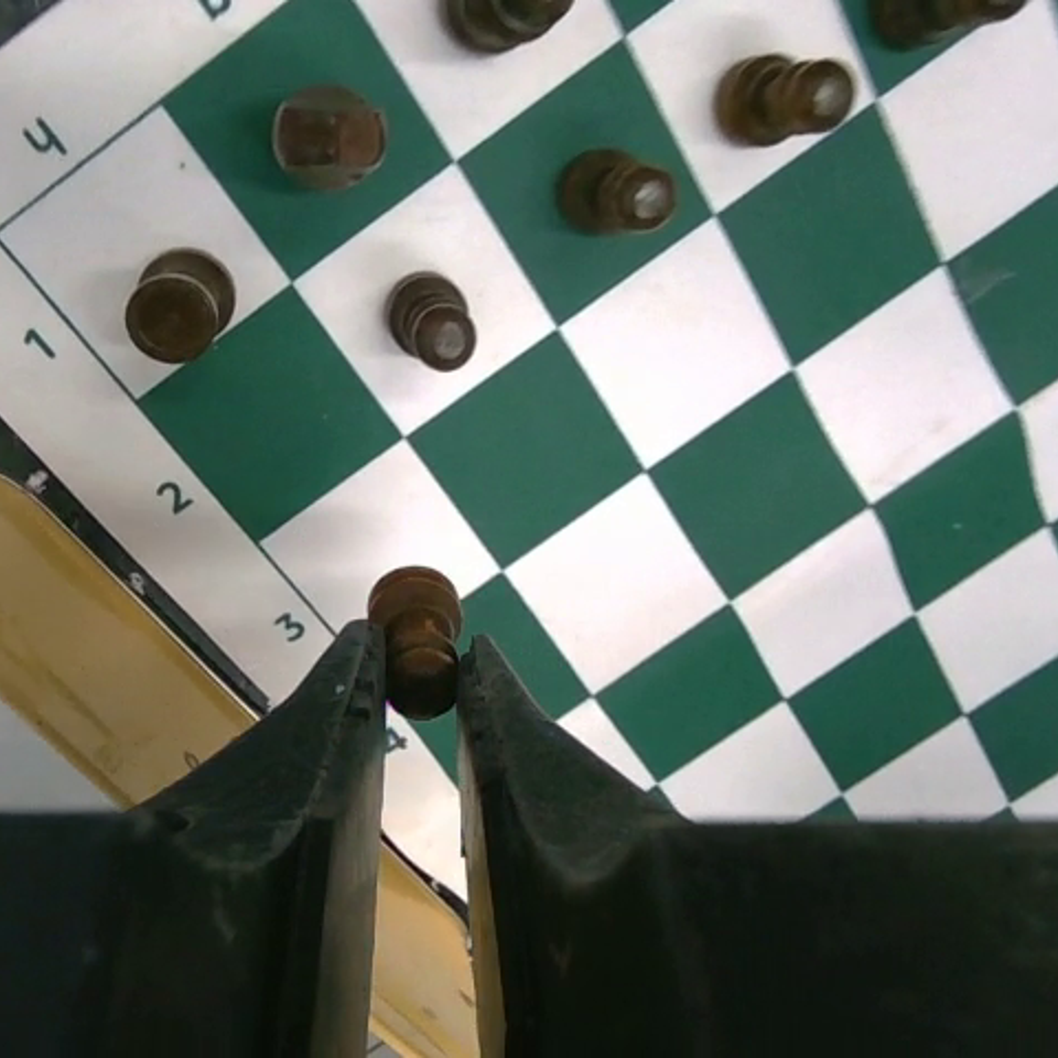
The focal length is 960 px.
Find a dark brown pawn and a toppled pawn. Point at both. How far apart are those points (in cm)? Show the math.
Dark brown pawn: pixel (785, 98), depth ≈ 15.8 cm
Toppled pawn: pixel (181, 298), depth ≈ 14.4 cm
Gap across the image ≈ 10.4 cm
Depth gap = 15.8 − 14.4 = 1.4 cm
Distance = √(gap across the image² + depth gap²) = √(10.4² + 1.4²) = 10.5 cm
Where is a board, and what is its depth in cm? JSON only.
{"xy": [882, 483], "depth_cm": 21.0}
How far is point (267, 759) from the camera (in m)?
0.09
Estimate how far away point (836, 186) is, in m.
0.18
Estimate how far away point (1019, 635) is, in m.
0.23
